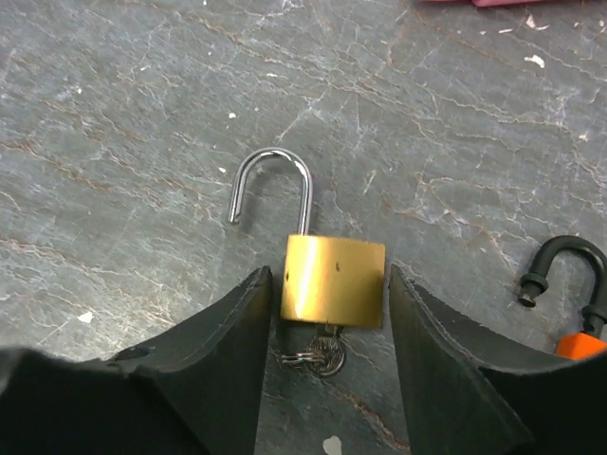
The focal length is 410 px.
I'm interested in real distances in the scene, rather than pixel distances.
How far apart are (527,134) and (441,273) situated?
0.083m

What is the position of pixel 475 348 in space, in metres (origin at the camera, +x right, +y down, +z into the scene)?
(0.032, 0.023, 0.074)

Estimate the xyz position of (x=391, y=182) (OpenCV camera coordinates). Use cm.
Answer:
(3.8, -1.9, 17.3)

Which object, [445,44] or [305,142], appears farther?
[445,44]

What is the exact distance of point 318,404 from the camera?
145mm

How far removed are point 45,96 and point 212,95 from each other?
67 mm

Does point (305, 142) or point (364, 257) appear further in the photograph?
point (305, 142)

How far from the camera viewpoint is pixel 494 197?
174 mm

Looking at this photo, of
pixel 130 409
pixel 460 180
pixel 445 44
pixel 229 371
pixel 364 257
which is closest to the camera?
pixel 130 409

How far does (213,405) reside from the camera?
77mm

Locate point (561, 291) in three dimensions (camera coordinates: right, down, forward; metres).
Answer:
(0.108, 0.027, 0.162)

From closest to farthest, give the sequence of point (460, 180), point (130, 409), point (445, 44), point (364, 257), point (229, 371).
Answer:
point (130, 409), point (229, 371), point (364, 257), point (460, 180), point (445, 44)

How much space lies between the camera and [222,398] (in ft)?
0.271

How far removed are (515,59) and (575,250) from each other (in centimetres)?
10.1

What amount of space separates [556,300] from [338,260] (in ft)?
0.314

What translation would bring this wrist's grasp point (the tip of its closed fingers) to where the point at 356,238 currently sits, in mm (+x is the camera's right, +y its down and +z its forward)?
(11, -13, 15)

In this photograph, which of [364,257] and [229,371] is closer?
[229,371]

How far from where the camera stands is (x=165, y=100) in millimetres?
179

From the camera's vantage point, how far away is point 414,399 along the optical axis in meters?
0.099

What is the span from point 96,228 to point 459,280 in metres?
0.143

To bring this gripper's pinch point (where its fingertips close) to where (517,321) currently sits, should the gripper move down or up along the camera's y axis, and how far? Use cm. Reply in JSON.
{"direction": "down", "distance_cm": 2.0}

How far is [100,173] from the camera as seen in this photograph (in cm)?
16.7

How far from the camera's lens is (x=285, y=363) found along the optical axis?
0.488ft

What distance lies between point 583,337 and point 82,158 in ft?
0.668

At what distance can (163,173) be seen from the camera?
0.554 ft

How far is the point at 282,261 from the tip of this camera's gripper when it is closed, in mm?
22

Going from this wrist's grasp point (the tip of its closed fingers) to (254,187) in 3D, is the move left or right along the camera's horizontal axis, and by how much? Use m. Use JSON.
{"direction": "left", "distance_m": 0.030}
